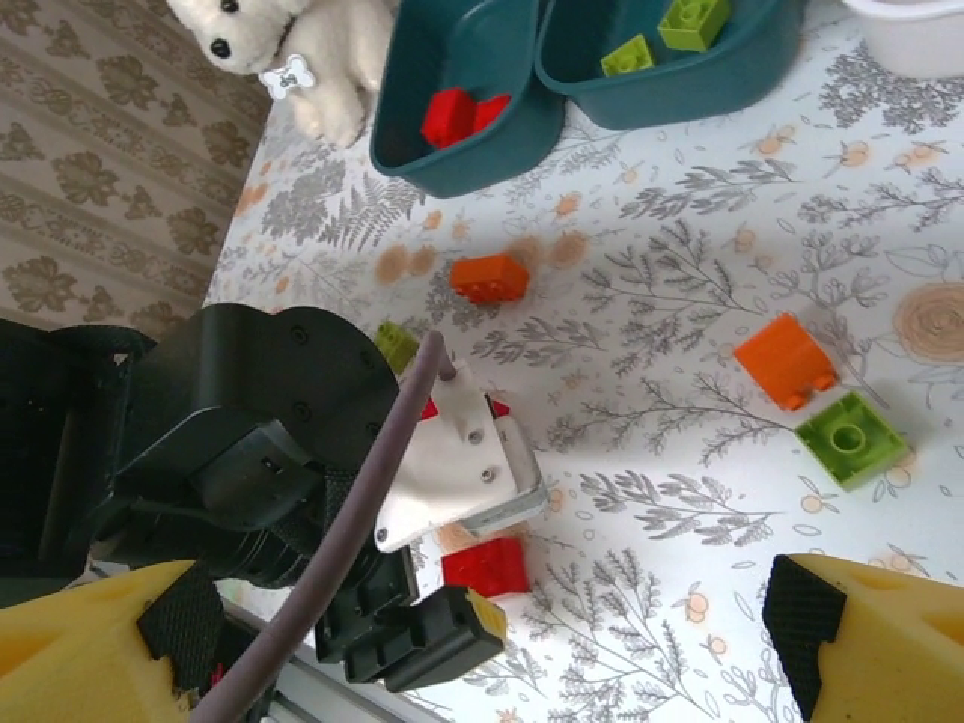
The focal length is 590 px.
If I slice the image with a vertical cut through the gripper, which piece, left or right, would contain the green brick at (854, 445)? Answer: right
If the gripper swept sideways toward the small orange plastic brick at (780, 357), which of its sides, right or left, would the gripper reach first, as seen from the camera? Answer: left
